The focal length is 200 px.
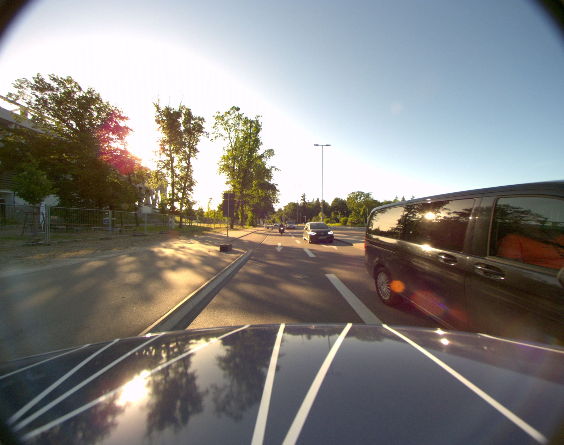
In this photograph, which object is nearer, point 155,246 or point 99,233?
point 155,246

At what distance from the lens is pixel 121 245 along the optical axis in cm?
1151

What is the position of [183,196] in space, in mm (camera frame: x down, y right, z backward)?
(-4817, -17368, -34500)

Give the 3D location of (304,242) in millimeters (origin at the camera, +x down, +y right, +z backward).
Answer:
(1442, 1813, -16373)

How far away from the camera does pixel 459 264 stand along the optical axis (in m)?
2.07

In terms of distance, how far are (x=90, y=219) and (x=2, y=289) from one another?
25.4 metres

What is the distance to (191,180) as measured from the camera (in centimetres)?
2894

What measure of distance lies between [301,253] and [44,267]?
9708 mm

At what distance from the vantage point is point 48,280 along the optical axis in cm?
511

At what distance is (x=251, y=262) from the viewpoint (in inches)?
346

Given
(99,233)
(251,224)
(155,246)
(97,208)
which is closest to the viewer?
(155,246)

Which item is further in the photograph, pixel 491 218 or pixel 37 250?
pixel 37 250

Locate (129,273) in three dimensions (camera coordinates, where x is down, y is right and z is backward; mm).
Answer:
(1467, -4627, -5952)

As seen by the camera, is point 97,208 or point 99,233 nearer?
point 99,233

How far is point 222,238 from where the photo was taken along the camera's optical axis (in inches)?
743

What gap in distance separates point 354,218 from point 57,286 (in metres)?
66.1

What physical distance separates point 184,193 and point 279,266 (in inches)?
1079

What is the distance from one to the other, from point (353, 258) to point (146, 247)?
1128 centimetres

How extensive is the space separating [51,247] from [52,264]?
209 inches

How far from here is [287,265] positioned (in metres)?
7.82

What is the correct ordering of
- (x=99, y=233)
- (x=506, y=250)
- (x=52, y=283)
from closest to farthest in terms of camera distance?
(x=506, y=250) → (x=52, y=283) → (x=99, y=233)

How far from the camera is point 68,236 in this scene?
15.6 metres

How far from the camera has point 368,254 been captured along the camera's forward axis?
163 inches
